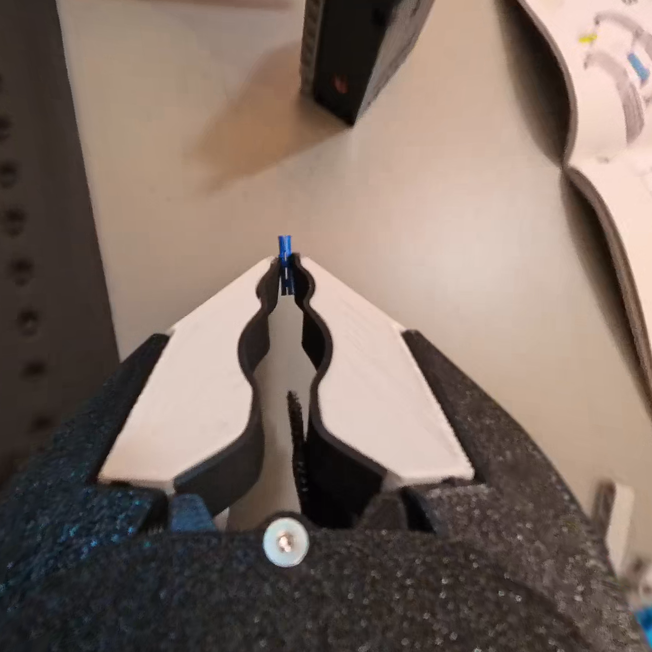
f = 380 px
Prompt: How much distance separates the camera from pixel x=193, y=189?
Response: 6.9 in

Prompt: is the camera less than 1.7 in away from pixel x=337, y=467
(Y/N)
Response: N

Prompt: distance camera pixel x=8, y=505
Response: 2.2 in

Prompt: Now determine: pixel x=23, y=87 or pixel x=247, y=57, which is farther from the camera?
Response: pixel x=247, y=57

